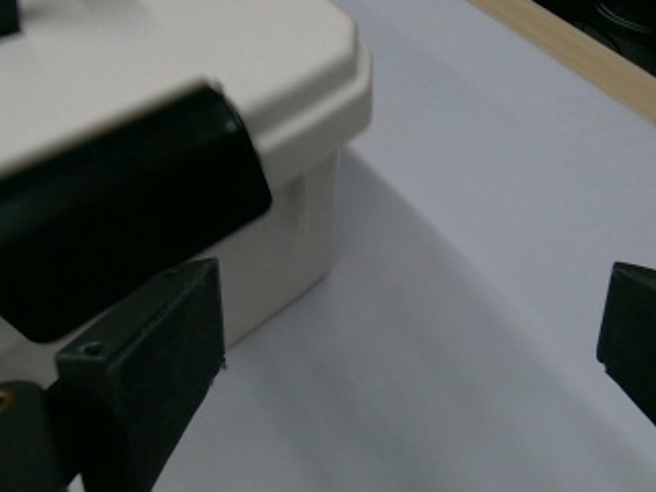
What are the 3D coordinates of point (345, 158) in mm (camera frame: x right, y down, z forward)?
(13, -60, 305)

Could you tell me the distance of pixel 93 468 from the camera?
6.4 centimetres

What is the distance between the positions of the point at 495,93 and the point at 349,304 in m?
0.211

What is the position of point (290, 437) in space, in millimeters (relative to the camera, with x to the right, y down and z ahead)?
(-18, 93, 218)

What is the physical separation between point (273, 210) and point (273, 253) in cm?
2.8

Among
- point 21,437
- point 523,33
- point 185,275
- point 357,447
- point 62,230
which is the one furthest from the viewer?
point 523,33

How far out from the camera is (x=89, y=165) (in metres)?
0.119

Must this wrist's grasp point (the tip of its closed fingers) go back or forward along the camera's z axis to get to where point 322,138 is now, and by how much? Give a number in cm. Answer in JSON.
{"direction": "forward", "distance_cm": 4.1}

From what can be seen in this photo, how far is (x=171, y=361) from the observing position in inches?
2.88

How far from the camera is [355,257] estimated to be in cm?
26.6

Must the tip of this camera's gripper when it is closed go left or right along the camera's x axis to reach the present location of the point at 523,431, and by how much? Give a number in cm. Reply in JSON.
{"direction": "right", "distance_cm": 7.9}

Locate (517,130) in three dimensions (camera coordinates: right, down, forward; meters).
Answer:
(0.140, -0.086, 0.317)

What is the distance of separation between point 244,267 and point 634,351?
0.147 meters

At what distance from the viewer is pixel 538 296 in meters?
0.250

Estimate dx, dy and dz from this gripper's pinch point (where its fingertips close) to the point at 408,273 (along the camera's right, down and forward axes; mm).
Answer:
(29, 10, 148)

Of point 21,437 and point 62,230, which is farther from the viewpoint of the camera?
point 62,230

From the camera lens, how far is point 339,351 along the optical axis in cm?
23.8

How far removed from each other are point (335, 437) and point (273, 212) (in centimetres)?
11.6

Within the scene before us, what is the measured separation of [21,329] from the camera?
12.2 cm

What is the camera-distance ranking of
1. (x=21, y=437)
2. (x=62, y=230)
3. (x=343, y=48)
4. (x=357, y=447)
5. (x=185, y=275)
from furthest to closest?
(x=357, y=447) → (x=343, y=48) → (x=62, y=230) → (x=185, y=275) → (x=21, y=437)

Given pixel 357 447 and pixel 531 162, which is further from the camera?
pixel 531 162

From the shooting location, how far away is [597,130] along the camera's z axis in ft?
1.038

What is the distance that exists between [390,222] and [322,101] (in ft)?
0.463

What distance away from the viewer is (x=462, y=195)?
0.287m

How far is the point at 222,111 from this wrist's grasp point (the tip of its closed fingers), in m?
0.068

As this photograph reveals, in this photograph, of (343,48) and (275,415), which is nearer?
(343,48)

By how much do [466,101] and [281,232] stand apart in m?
0.216
